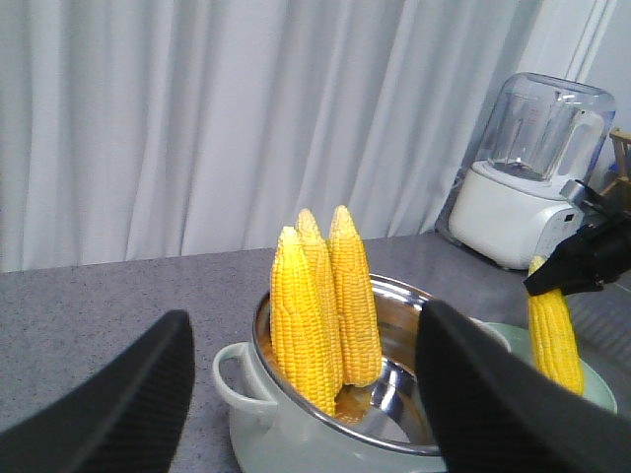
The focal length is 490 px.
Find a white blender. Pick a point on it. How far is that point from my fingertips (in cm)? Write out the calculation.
Where the fingertips would meet: at (304, 338), depth ≈ 12.0 cm
White blender: at (527, 188), depth ≈ 90.1 cm
Ahead = object depth - fingertip depth = 90.1 - 12.0 = 78.1 cm
Right of the fingertips ≈ 41.2 cm
Down from the fingertips ≈ -8.3 cm
Total distance = sqrt(ahead^2 + right^2 + down^2) = sqrt(78.1^2 + 41.2^2 + (-8.3)^2) = 88.7 cm
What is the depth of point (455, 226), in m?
1.02
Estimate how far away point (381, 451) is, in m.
0.33
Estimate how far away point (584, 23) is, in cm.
101.6
